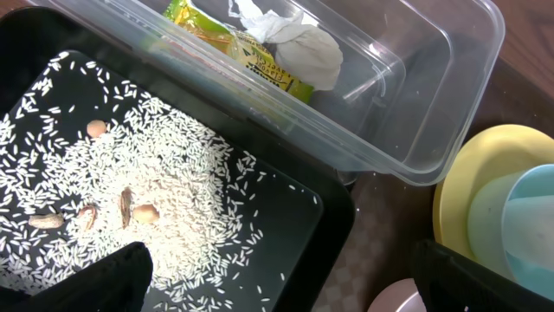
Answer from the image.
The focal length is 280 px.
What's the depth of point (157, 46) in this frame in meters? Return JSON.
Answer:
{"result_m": 0.206}
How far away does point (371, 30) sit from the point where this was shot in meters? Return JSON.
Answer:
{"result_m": 0.259}
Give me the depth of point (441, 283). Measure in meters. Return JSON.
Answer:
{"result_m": 0.076}
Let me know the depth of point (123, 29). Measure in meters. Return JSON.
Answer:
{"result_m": 0.193}
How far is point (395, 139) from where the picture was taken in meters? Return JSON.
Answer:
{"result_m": 0.223}
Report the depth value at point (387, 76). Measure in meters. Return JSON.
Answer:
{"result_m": 0.268}
